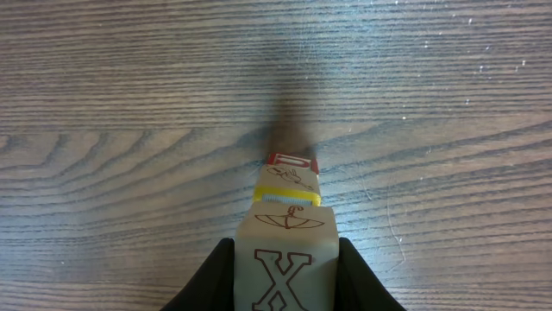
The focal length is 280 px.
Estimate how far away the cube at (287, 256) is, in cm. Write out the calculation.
Actual size: about 3.0 cm
Opposite edges: (235, 256), (337, 256)
Size in the image = 337 - 235 = 102 px
Distance = focal length * actual size / size in the image = 280 * 3.0 / 102 = 8.2 cm
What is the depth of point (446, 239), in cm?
18.7
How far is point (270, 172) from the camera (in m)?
0.138
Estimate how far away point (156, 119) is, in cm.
18.1
